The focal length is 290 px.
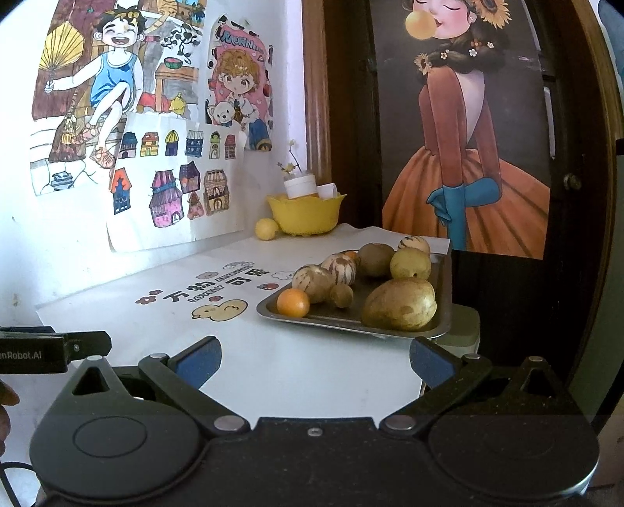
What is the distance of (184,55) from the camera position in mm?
461

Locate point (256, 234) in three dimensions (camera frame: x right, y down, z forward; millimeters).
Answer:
(-147, -86, 721)

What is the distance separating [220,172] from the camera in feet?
2.070

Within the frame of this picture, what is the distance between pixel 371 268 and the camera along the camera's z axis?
16.30 inches

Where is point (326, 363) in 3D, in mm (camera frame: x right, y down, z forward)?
(10, 79, 236)

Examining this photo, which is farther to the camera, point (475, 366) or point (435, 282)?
point (435, 282)

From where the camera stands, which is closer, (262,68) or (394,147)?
(262,68)

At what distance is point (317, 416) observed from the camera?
0.178m

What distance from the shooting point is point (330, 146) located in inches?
31.90

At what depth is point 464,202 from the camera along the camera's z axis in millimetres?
853

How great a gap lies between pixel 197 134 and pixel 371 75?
0.680 meters

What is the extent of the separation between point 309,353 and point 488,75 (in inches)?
39.60

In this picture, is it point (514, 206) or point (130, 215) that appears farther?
point (514, 206)

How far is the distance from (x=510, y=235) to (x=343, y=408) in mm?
904

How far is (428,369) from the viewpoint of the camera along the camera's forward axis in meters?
0.101

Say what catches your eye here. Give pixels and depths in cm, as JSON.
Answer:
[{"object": "yellow bowl", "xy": [305, 216], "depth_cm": 70.1}, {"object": "yellow-green pear", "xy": [410, 264], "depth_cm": 35.2}, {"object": "steel tray", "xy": [269, 310], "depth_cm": 31.9}, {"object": "kiwi", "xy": [374, 259], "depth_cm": 41.2}, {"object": "brown pear", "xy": [400, 303], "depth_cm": 24.4}, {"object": "lemon", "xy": [267, 228], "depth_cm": 70.4}]

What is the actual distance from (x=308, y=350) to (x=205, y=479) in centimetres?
22.0

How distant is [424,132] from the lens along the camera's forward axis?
33.29 inches
